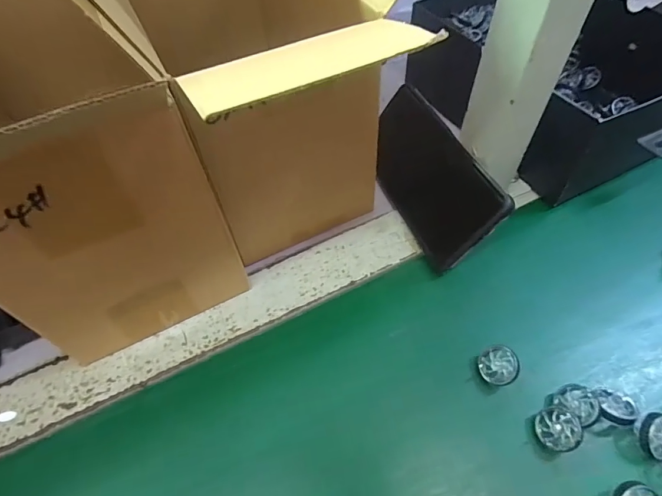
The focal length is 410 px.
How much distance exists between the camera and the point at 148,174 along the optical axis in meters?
0.204

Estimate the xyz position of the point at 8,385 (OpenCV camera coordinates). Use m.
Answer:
(-0.221, 0.094, 0.287)

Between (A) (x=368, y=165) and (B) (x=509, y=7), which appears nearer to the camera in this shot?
(B) (x=509, y=7)

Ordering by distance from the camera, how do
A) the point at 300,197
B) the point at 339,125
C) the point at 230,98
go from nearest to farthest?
the point at 230,98
the point at 339,125
the point at 300,197

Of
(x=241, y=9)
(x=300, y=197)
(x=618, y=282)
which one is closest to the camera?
(x=300, y=197)

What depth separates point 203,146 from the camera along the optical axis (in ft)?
0.765

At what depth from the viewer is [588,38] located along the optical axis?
0.442 metres

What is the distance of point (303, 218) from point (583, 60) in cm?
38.3

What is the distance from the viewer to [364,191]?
326 millimetres

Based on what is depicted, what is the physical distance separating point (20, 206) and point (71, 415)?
15.6 cm

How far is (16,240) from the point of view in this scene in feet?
0.651

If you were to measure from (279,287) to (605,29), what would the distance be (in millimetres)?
434

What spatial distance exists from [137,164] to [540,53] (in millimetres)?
231

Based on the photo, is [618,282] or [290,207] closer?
[290,207]

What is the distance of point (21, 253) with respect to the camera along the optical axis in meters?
0.204

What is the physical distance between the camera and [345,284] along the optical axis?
1.056ft

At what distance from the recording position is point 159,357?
293 mm

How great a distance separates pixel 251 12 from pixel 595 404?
1.457 ft

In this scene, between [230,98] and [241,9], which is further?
[241,9]

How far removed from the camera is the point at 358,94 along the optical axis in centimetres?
25.6

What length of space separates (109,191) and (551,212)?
354mm

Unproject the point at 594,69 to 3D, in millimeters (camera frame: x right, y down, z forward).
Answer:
(285, -193, 435)

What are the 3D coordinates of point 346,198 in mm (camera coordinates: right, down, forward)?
(13, -39, 320)
